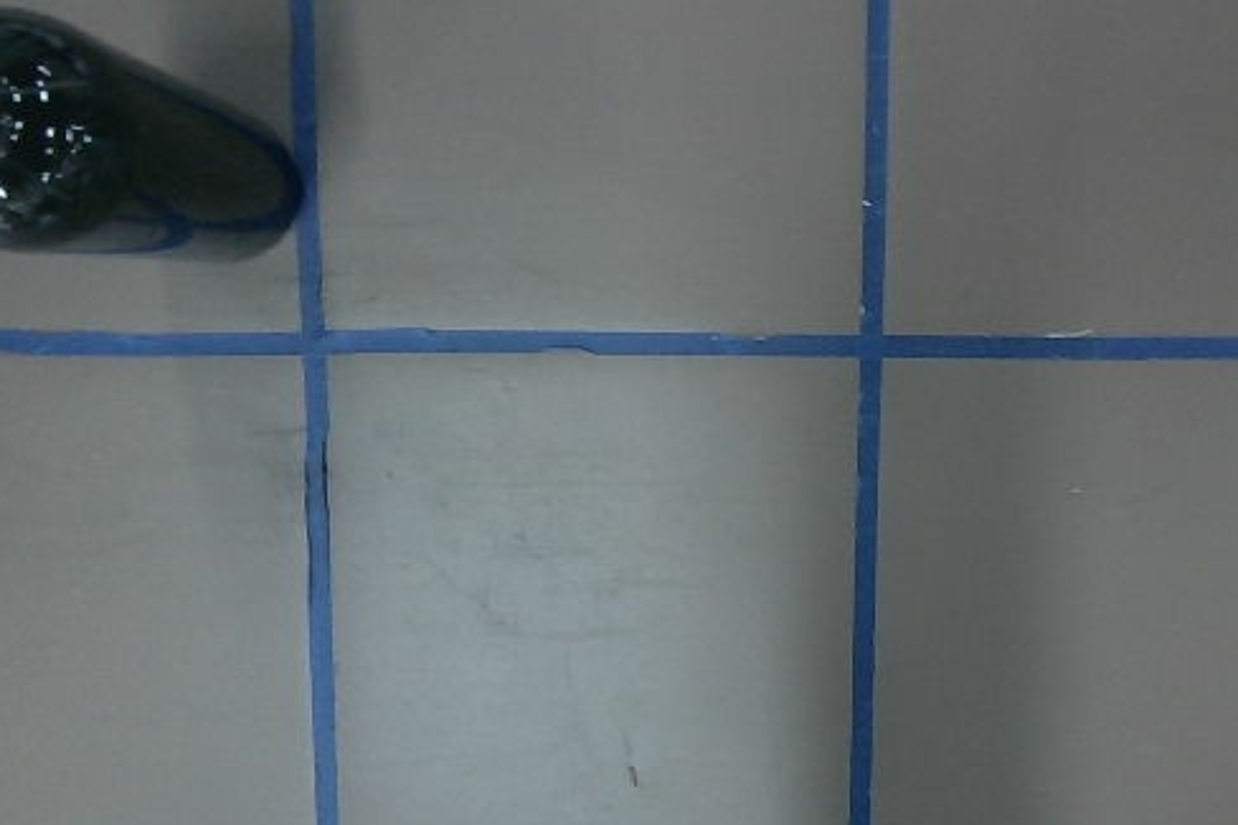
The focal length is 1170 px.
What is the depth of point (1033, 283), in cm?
50.6
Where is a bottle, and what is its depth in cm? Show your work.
Location: (52, 143)
Edge pixels: (99, 250), (108, 50)
Size in pixels = √((108 − 99)² + (250 − 50)²) = 200 px
Actual size ≈ 6.1 cm
Distance = focal length × actual size / size in pixels = 1170 × 6.1 / 200 = 35.7 cm
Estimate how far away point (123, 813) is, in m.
0.53
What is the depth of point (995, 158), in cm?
50.0
